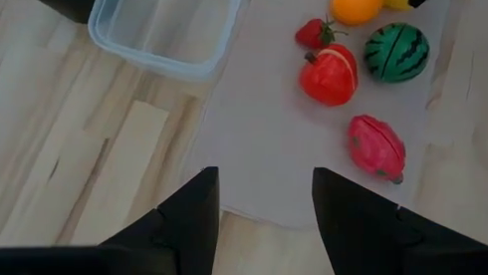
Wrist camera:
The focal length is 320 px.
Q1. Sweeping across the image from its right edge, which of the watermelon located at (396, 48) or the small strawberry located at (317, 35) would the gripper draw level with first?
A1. The watermelon.

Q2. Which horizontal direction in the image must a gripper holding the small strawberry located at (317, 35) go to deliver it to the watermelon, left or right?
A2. Right.

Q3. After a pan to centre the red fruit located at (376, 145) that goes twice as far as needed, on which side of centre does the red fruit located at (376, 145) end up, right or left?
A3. Left.

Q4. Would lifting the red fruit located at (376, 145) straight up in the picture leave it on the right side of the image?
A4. Yes.

